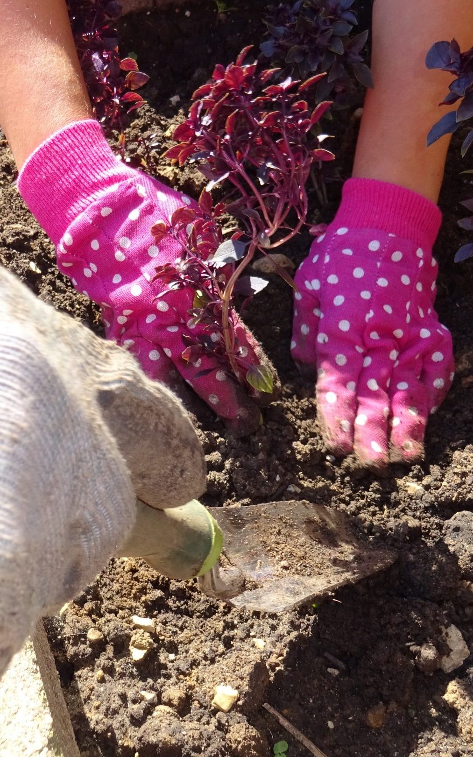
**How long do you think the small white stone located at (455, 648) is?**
Probably 2.7 cm.

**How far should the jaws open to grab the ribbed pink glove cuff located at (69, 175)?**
Just about 6.9 cm.

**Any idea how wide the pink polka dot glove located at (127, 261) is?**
9.0 cm

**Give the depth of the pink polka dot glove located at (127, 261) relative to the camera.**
It's about 56.5 cm away.

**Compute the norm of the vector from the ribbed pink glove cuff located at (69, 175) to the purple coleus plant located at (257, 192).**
It's about 14.0 cm.

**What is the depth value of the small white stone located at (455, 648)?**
About 51.3 cm from the camera.

